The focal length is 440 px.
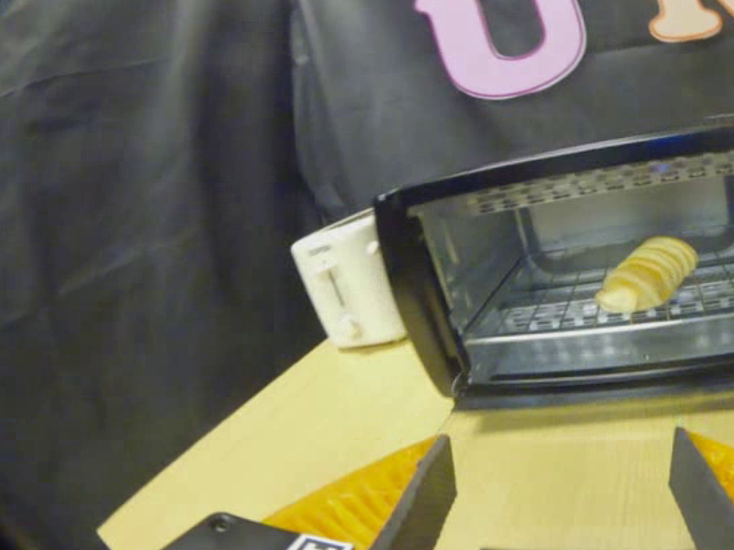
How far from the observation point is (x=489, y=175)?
0.24 metres

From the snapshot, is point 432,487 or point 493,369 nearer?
point 432,487

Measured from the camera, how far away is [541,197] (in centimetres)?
23.7

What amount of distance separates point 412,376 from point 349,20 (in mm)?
808

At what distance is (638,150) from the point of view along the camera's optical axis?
0.618 feet

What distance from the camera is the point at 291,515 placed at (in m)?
0.10

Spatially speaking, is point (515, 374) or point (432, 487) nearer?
point (432, 487)

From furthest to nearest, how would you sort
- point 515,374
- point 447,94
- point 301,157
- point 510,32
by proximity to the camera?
point 301,157, point 447,94, point 510,32, point 515,374

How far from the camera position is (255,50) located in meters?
0.83

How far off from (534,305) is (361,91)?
67.9 centimetres

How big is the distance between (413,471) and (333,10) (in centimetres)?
99.5

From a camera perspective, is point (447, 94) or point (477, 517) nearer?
point (477, 517)

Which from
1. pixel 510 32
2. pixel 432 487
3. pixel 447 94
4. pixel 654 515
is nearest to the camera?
pixel 432 487

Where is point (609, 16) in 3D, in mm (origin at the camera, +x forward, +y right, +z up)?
(495, 318, 472)

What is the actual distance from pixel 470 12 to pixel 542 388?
72.4cm

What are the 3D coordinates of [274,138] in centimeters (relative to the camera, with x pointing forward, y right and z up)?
(87.9, -21.8, 31.1)

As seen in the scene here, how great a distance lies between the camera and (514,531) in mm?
197

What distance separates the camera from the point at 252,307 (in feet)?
2.67

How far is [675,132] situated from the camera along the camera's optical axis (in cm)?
17.8

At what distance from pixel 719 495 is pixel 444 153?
77.3 centimetres

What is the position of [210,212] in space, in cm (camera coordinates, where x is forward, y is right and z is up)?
(76.9, -30.1, 12.2)

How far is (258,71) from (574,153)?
84.1cm

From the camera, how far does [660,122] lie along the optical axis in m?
0.52
